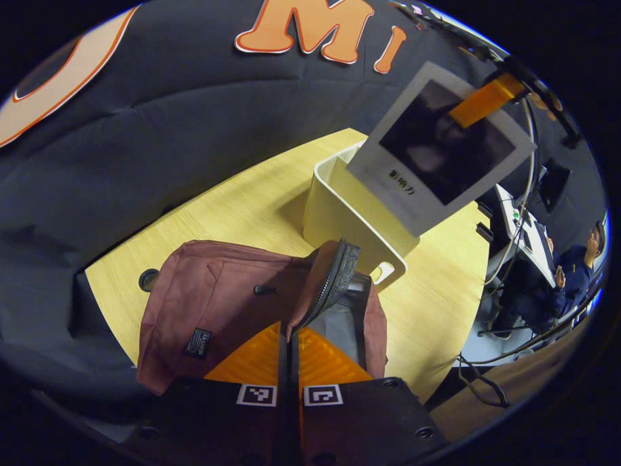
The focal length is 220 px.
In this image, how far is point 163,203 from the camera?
1.281 feet

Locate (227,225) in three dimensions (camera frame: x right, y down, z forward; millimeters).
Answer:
(-188, -20, 465)

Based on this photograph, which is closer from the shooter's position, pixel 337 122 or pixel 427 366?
pixel 427 366

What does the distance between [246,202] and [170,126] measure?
0.292 meters

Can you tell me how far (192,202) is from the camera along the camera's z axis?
480 millimetres

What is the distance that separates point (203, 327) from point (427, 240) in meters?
0.597

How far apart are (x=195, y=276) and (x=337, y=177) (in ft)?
1.121

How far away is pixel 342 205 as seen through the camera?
34.7 centimetres

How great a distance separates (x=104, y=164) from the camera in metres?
0.196

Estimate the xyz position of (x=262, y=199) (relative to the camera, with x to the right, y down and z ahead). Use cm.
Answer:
(-12.1, -9.8, 53.6)

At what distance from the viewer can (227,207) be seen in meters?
0.496

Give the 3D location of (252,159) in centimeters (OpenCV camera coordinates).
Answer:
(-15.3, -23.3, 55.4)

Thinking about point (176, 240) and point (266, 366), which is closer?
point (266, 366)

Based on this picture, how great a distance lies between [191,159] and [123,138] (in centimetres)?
16.6

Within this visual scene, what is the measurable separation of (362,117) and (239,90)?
2.584ft

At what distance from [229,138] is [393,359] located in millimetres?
625

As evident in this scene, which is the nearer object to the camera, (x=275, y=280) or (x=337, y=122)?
(x=275, y=280)

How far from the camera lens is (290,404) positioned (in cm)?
6.0

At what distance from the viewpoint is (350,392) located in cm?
6.1

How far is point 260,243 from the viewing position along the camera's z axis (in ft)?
1.505

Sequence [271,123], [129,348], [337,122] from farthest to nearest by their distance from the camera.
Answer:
[337,122]
[271,123]
[129,348]

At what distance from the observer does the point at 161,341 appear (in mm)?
212

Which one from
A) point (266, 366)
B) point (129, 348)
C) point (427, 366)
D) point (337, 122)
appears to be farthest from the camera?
point (337, 122)
